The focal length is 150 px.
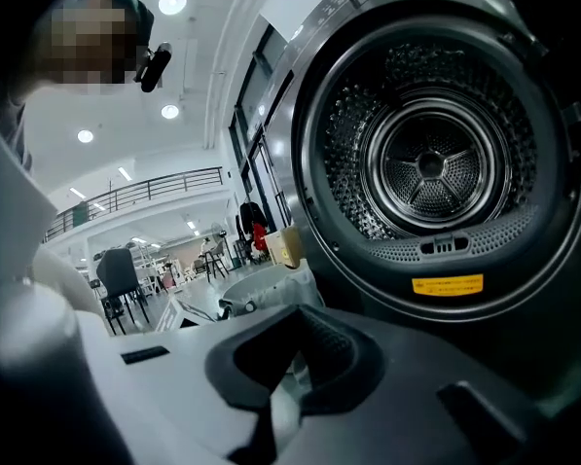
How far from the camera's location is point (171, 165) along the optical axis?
421.2cm

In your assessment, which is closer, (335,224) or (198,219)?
(335,224)

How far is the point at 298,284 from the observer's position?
32.9 centimetres

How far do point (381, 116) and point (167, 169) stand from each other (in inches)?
244.71

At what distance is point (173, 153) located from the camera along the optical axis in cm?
430.9

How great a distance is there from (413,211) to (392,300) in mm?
487

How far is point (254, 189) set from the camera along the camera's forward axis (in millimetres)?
3713

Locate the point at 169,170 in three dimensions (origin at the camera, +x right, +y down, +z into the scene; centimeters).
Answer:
(-425.2, -214.8, 415.1)

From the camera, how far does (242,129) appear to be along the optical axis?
11.318 feet

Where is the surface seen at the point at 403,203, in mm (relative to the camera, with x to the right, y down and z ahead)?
(478, -123, 520)

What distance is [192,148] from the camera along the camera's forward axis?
4686 millimetres

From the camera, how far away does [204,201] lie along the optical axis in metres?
4.502

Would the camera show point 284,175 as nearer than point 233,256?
Yes

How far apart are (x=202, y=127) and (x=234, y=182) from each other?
2.803 meters

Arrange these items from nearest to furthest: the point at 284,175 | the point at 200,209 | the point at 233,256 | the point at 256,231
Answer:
the point at 284,175 < the point at 256,231 < the point at 233,256 < the point at 200,209

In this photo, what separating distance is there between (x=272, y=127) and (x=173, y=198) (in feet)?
17.300

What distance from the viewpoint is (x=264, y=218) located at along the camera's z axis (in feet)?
10.911

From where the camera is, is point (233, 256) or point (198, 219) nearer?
point (233, 256)

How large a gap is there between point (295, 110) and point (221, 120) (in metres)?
5.557

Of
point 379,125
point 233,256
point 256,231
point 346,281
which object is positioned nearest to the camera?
point 346,281

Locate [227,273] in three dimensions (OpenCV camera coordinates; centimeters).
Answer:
(-152.6, 99.2, 333.9)

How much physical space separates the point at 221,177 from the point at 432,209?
5.636 metres

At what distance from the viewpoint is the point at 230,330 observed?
6.6cm
